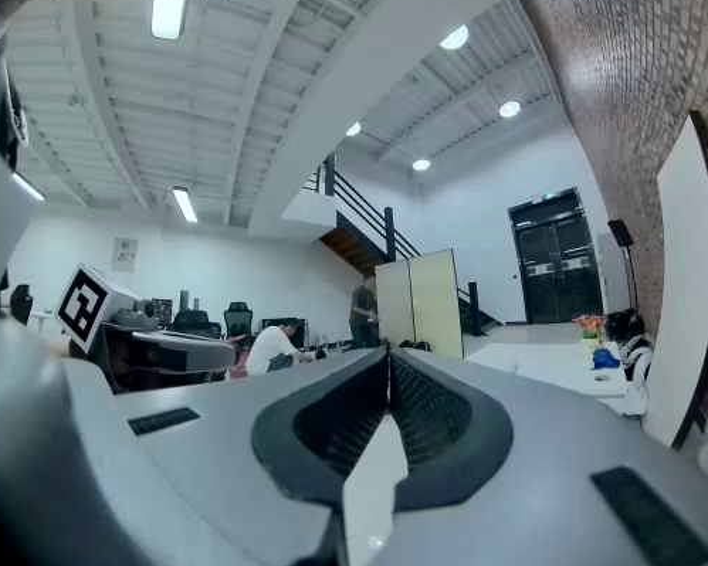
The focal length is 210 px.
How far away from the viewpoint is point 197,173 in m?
2.600

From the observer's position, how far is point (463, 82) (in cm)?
334.1

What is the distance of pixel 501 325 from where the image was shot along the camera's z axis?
16.930 ft

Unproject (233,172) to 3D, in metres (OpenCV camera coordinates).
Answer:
(-1.565, -1.314, 2.343)

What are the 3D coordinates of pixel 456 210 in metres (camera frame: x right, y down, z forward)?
(3.271, -2.289, 6.081)

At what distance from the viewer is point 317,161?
1949 mm

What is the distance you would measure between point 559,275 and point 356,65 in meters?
6.006

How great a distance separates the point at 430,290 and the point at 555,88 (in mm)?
5840

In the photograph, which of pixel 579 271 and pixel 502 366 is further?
pixel 579 271

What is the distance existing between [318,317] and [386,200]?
401.2 centimetres

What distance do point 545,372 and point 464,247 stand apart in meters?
6.045

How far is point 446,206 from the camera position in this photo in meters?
6.374

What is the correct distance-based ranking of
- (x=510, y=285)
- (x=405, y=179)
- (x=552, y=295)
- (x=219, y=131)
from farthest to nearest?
1. (x=405, y=179)
2. (x=510, y=285)
3. (x=552, y=295)
4. (x=219, y=131)

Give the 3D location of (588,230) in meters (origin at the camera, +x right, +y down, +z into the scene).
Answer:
(5.469, -1.008, 3.141)

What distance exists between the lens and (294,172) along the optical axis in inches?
84.04

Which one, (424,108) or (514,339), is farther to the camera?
(424,108)

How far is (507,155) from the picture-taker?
14.664 feet

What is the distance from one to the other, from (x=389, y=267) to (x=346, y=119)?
118.91 inches

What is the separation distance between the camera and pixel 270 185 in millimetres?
2379

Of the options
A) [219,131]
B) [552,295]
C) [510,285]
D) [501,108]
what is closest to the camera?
[219,131]

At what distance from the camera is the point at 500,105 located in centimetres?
378.4

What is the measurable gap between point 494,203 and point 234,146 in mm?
6271
